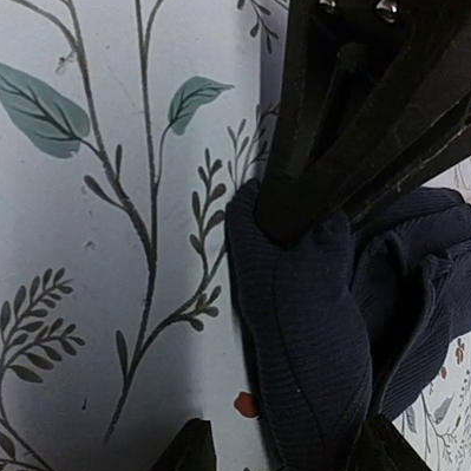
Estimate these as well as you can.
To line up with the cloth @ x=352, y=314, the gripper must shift right.
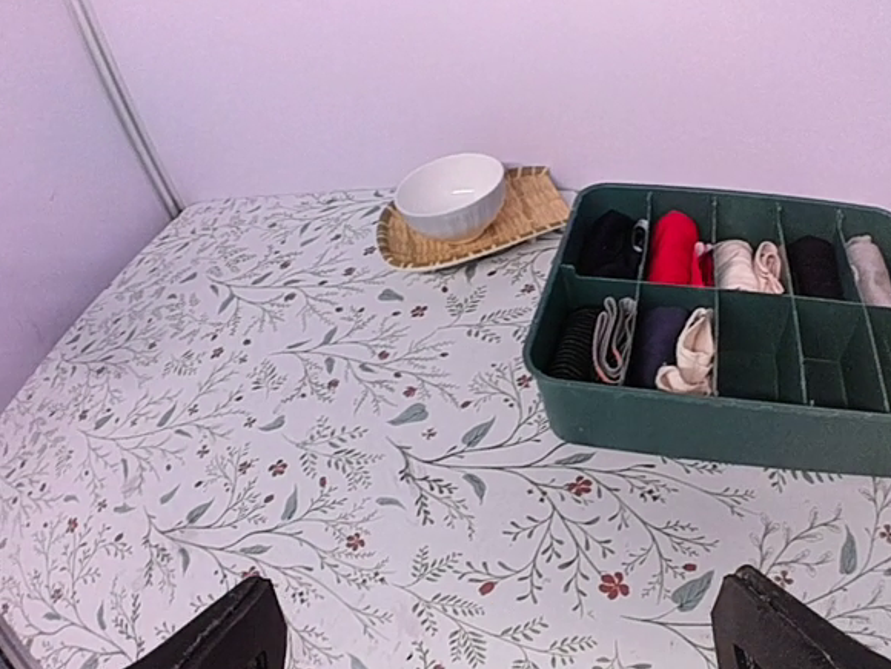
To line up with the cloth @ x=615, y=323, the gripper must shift right.
